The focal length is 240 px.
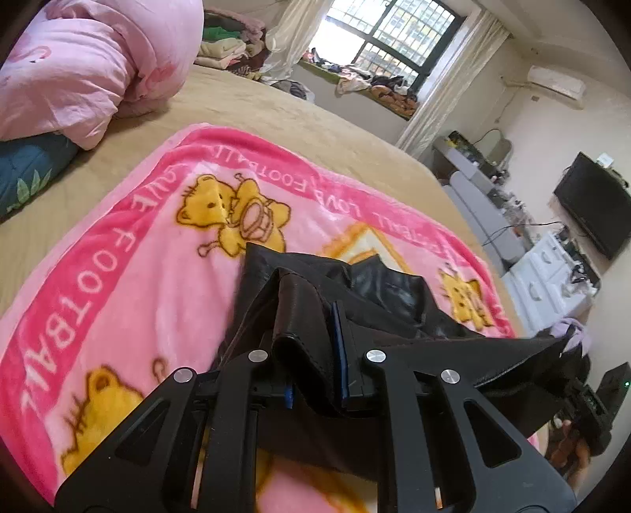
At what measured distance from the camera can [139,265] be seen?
9.79 inches

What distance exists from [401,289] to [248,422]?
0.421m

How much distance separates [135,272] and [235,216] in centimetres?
19.2

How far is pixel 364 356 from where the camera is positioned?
0.072 meters

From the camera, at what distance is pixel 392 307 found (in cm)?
37.4

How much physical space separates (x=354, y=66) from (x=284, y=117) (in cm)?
222.1

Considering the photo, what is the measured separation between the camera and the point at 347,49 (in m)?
2.299

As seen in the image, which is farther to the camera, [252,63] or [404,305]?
[252,63]

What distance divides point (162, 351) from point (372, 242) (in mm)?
437

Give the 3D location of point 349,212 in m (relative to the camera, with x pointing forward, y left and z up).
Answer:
(0.559, -0.080, 0.092)

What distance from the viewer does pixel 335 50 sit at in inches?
90.17

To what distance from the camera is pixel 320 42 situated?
7.161ft

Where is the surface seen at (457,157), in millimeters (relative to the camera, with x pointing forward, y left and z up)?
(2089, -1487, 980)

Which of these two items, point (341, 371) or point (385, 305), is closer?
point (341, 371)

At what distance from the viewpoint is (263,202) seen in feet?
1.429

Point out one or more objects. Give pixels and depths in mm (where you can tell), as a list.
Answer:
- pink bear-print blanket (118, 284): 218 mm
- television (592, 209)
- black leather garment (389, 286): 417 mm
- pink quilt (79, 71)
- tan bed (276, 115): 900 mm
- dark patterned pillow (28, 174)

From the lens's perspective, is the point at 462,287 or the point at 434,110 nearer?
the point at 462,287

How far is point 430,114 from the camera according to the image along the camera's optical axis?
2.171 m
